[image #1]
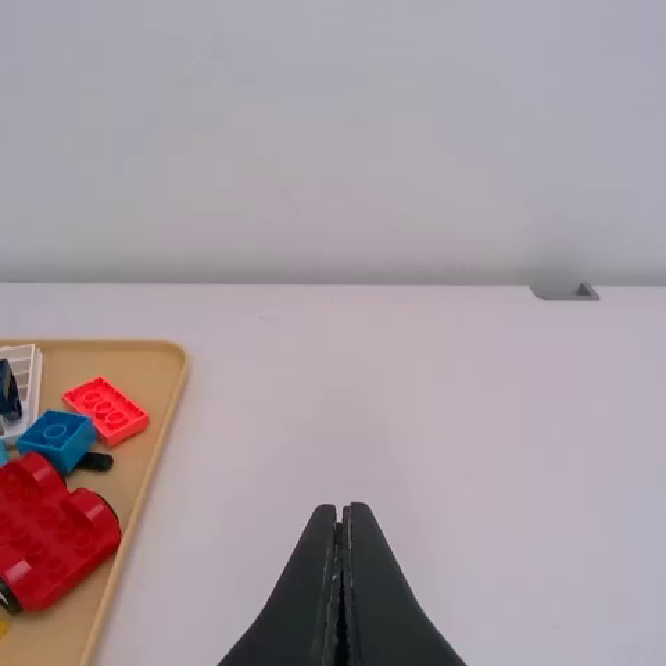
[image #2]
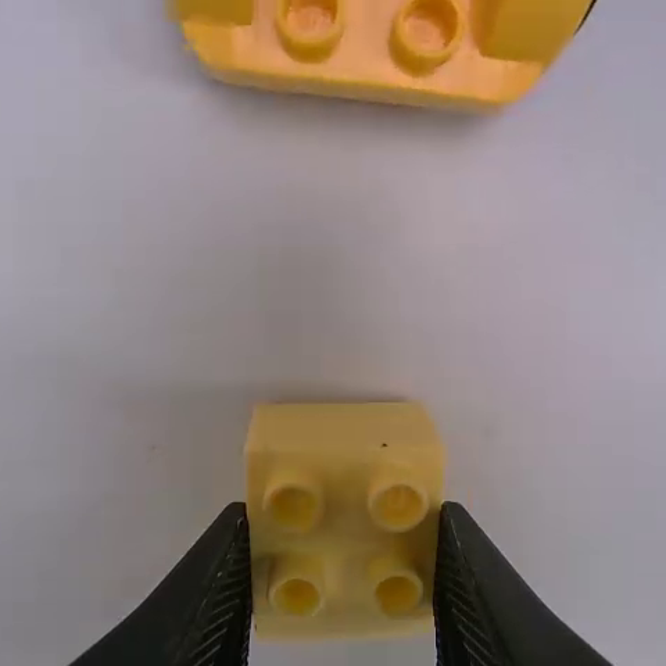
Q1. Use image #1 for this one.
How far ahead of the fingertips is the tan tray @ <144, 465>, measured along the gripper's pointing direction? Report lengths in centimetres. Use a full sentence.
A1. In the gripper's forward direction, the gap from the tips to the tan tray @ <144, 465> measures 20.6 centimeters.

